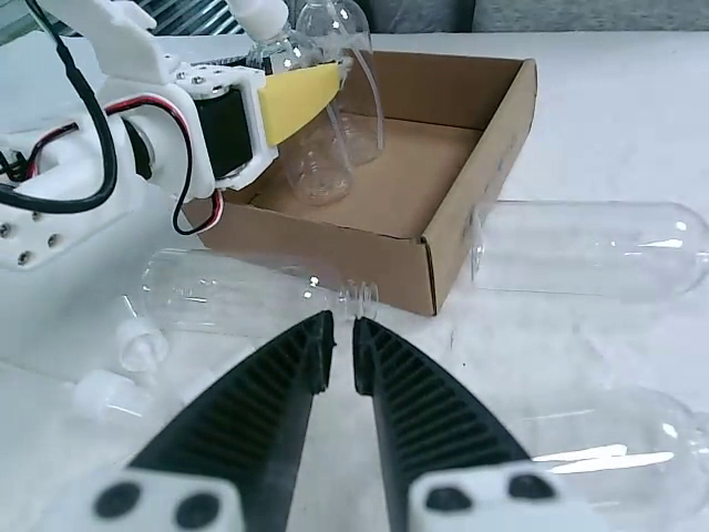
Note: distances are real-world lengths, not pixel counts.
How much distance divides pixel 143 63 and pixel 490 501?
0.644 feet

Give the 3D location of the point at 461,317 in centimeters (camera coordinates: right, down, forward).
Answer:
(4.7, 2.5, 24.0)

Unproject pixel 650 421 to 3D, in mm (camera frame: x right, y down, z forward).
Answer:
(111, 60, 195)

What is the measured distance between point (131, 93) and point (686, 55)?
0.380m

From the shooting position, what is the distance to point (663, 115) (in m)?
0.324

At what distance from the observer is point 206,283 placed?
0.278 meters

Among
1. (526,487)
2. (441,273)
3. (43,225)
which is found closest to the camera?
(526,487)

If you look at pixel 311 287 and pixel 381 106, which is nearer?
pixel 311 287

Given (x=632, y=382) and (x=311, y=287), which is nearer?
(x=632, y=382)

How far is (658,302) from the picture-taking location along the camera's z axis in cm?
23.0

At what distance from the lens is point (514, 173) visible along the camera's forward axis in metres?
0.307

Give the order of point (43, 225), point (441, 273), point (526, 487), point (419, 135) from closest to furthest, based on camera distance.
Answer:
point (526, 487)
point (43, 225)
point (441, 273)
point (419, 135)

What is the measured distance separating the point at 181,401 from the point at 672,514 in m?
0.202

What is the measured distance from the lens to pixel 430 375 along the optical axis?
11.2cm

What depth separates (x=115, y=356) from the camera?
0.255m

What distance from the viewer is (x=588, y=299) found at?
236mm

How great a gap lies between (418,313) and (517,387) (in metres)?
0.058

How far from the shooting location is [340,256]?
0.243m

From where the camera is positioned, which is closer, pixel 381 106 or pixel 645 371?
pixel 645 371

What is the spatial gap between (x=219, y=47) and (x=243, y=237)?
0.332m

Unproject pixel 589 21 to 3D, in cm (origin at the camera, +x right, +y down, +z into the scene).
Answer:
(18.5, -20.0, 41.0)

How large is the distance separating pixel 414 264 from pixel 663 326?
11.3cm

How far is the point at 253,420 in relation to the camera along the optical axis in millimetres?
96
